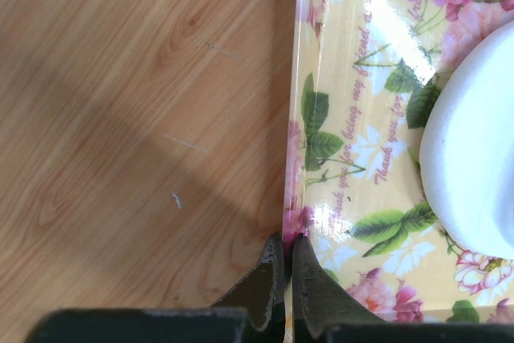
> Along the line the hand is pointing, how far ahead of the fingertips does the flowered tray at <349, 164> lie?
2.0 centimeters
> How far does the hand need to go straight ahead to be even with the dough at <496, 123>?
2.6 centimeters
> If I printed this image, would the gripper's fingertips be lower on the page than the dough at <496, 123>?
yes
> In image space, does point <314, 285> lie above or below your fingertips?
below
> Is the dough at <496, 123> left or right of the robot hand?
right
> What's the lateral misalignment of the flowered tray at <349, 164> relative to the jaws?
2.4 centimeters to the right
